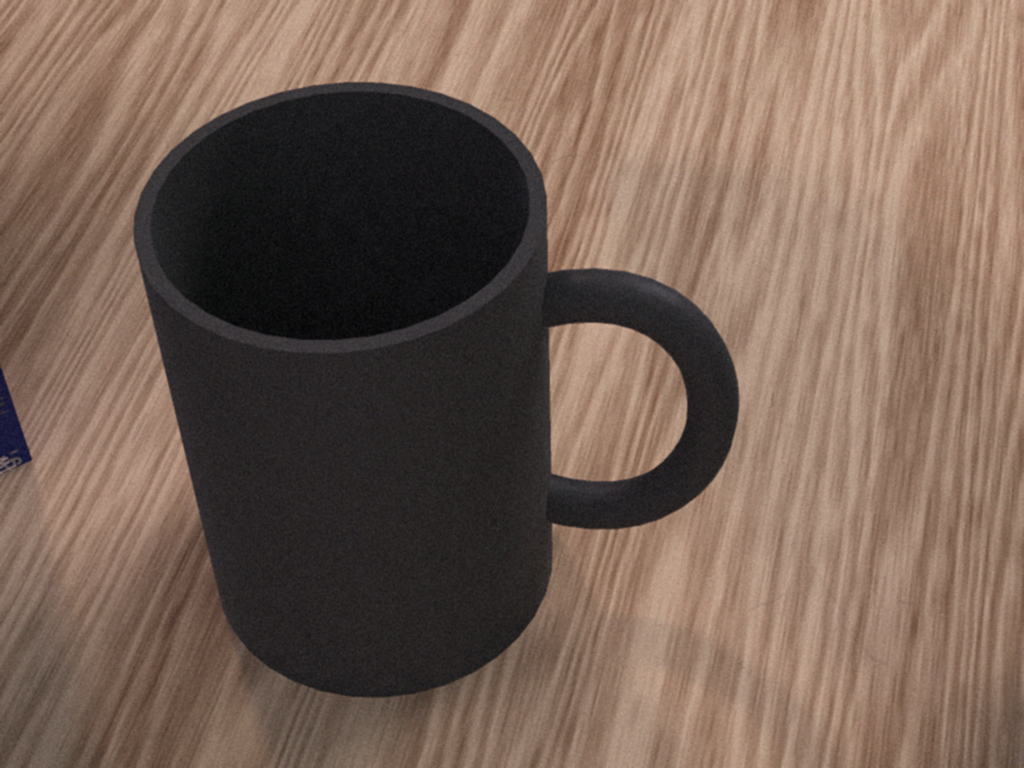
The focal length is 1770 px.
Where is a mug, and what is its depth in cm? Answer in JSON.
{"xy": [401, 436], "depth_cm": 30.7}
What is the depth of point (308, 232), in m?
0.36
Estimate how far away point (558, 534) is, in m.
0.39
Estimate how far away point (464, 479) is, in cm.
32.3
